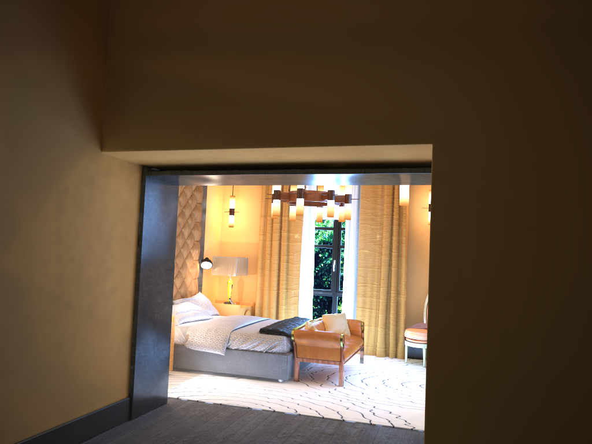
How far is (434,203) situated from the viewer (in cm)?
324

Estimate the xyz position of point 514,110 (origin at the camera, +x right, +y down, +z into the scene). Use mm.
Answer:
(1337, -750, 3133)

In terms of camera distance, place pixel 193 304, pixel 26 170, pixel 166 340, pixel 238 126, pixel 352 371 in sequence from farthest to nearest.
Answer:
pixel 193 304 > pixel 352 371 > pixel 166 340 > pixel 238 126 > pixel 26 170

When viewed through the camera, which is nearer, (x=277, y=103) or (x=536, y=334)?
(x=536, y=334)

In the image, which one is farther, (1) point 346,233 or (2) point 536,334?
(1) point 346,233

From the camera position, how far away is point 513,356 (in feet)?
10.0

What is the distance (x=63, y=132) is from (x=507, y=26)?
302 centimetres

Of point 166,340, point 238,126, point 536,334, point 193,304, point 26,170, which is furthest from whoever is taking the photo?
point 193,304

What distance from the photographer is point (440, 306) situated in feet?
10.5

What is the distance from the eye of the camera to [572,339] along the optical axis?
2.97m

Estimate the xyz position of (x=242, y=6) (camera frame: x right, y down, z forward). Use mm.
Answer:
(-387, -1635, 3707)

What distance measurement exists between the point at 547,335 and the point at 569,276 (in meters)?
0.37

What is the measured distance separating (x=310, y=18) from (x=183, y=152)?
4.35ft

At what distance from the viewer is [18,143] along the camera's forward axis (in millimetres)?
3215

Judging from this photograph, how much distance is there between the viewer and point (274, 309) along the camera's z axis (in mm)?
8306

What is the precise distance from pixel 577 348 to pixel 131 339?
3.38 metres

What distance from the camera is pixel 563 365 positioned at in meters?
2.97

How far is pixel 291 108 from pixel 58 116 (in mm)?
1608

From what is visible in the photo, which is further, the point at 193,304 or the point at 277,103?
the point at 193,304

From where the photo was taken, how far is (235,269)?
8025mm

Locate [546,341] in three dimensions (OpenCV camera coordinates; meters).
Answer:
(1.47, 0.64, 3.00)

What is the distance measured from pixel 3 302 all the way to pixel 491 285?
297 cm

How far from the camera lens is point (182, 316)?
663cm
